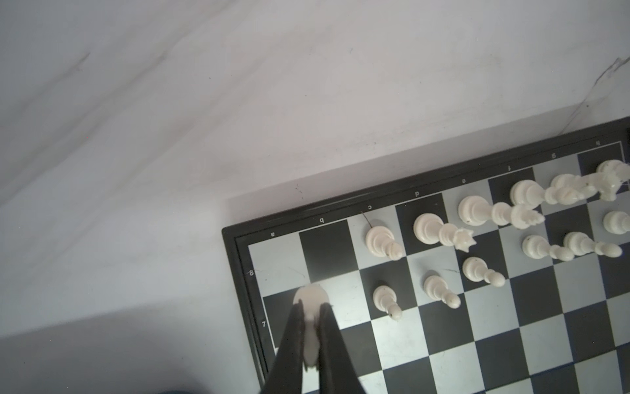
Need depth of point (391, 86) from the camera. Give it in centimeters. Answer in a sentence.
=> The depth of point (391, 86) is 17.8 centimetres.
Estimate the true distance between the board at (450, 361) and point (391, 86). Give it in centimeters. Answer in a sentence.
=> The direct distance between the board at (450, 361) and point (391, 86) works out to 20.0 centimetres.
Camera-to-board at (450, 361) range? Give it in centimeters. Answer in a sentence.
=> The estimated depth of the board at (450, 361) from the camera is 16.3 centimetres.
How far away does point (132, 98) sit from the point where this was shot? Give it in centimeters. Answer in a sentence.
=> By my estimate, point (132, 98) is 16.9 centimetres from the camera.
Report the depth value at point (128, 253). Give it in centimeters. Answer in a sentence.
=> From where the picture was taken, point (128, 253) is about 17.2 centimetres away.
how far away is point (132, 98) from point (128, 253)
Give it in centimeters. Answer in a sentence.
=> From point (128, 253) to point (132, 98) it is 11.1 centimetres.
